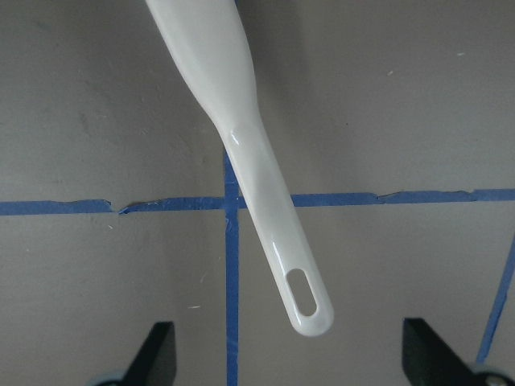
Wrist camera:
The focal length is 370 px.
**Question:** What forward advance puts the fingertips level with the brush handle? (Unit: mm)
**Answer:** ~29 millimetres

**Question:** The brush handle on the left side of the tool?
**Answer:** yes

